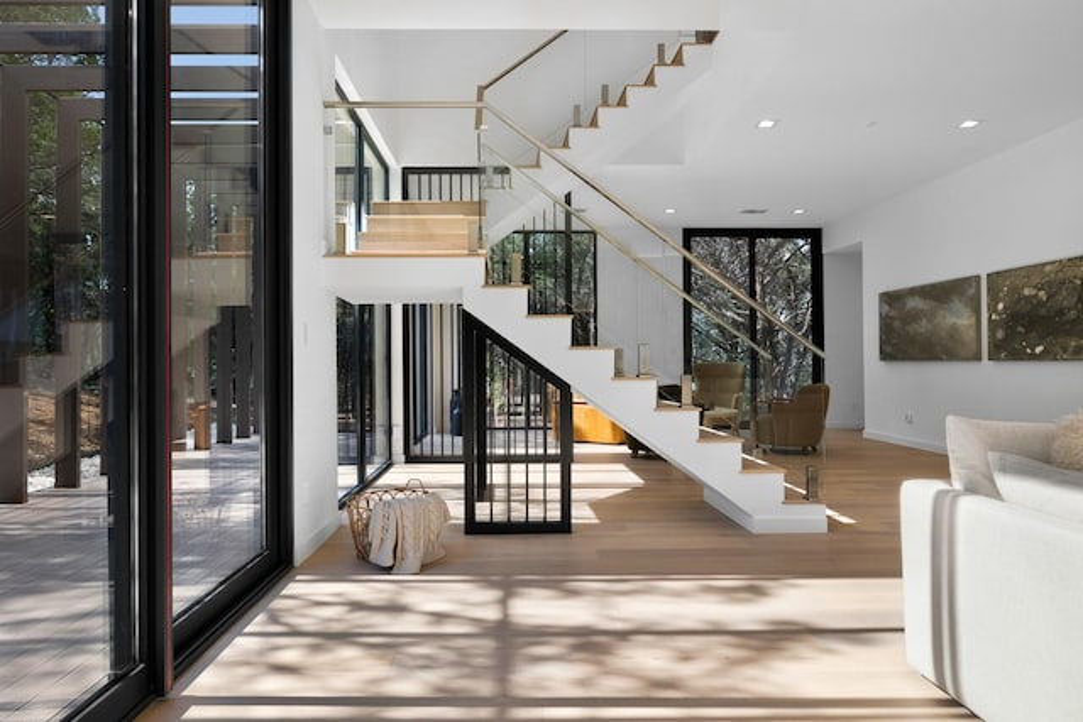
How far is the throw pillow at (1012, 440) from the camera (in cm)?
270.5
